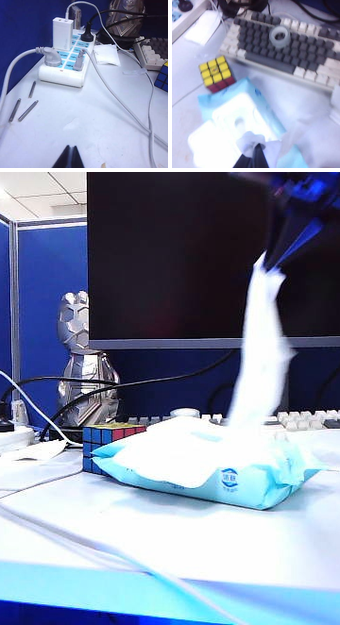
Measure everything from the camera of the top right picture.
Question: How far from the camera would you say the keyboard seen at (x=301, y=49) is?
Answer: 339 millimeters

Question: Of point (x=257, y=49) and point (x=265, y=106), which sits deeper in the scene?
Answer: point (x=257, y=49)

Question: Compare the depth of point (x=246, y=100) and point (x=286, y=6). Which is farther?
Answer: point (x=286, y=6)

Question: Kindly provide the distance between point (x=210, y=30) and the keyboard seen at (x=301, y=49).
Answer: 268 millimeters

